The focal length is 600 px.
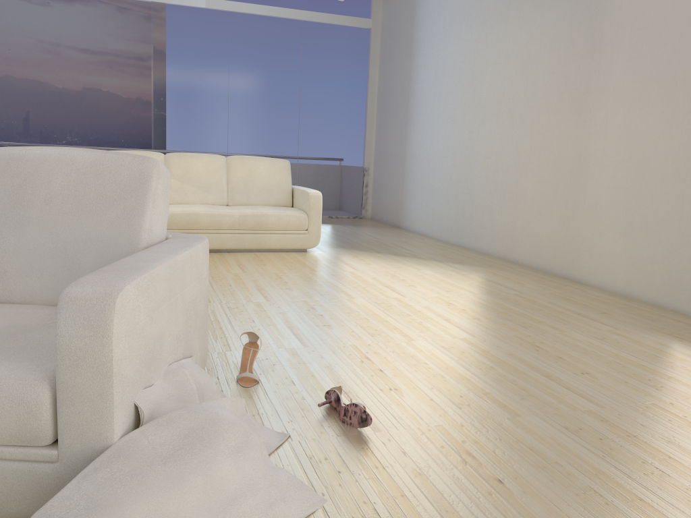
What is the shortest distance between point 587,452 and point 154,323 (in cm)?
136

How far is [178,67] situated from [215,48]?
55cm

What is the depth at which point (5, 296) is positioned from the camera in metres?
1.80

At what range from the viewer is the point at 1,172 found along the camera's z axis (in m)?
1.86

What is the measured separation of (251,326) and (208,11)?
6.15m

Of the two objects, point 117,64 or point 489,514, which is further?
point 117,64

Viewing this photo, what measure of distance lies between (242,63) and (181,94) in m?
0.92

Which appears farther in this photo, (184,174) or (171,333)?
(184,174)

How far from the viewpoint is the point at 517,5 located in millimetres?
5439

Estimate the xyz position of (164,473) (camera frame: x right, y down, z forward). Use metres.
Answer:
(-0.38, 0.45, 1.25)

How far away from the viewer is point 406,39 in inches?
305

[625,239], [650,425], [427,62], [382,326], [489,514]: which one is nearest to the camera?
[489,514]

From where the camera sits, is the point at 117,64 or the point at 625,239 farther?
the point at 117,64

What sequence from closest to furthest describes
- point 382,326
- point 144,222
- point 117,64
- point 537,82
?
1. point 144,222
2. point 382,326
3. point 537,82
4. point 117,64

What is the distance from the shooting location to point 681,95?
12.4ft

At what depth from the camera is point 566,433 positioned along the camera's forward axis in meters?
1.99

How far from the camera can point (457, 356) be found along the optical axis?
8.97 ft

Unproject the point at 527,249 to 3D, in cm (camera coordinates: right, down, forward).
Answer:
(162, -9, 533)

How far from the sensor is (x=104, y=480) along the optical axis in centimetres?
120

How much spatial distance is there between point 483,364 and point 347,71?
6758 mm

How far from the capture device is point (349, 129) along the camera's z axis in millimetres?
8749

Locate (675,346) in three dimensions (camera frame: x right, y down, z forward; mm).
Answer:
(1691, 447, 3063)

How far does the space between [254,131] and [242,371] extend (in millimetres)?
6407
